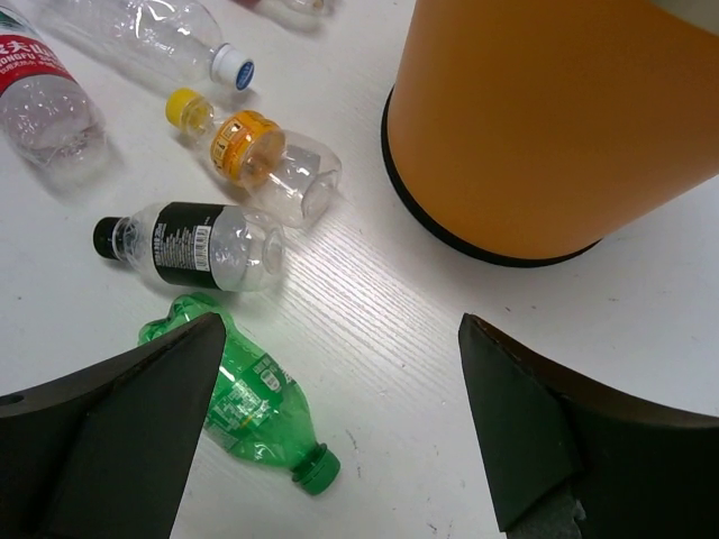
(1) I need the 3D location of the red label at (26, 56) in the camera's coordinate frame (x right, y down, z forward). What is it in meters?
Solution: (-0.236, -0.155, 0.308)
